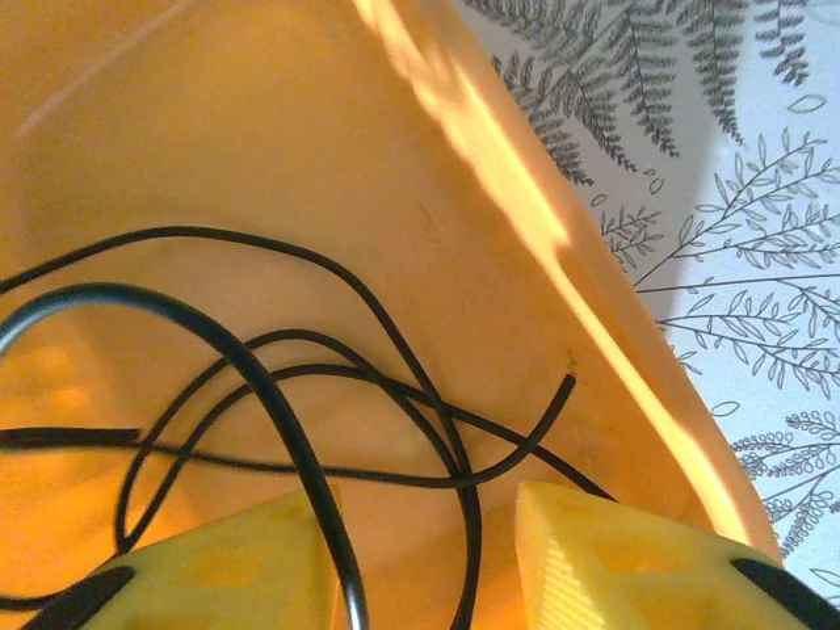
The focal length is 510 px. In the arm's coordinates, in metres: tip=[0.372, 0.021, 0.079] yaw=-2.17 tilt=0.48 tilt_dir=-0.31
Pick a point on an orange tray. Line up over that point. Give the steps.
Orange tray: at (197, 105)
Going straight down, the gripper lands at: (458, 438)
Offset right in the picture ≈ -0.081 m
Offset up in the picture ≈ 0.106 m
Picture right, in the arm's axes = (cos(yaw), sin(yaw)) = (cos(-2.17), sin(-2.17)) = (-0.564, -0.826)
Picture up, in the arm's axes = (-sin(yaw), cos(yaw)) = (0.826, -0.564)
Move = offset right · picture right + offset up · picture up = -0.081 · (-0.564, -0.826) + 0.106 · (0.826, -0.564) = (0.133, 0.007) m
Goal = tip + move = (0.372, 0.021) + (0.133, 0.007) = (0.505, 0.028) m
Length of the move = √(0.133² + 0.007²) = 0.133 m
Lined up before moving (within 0.02 m)? 0.133 ≥ 0.02, so no
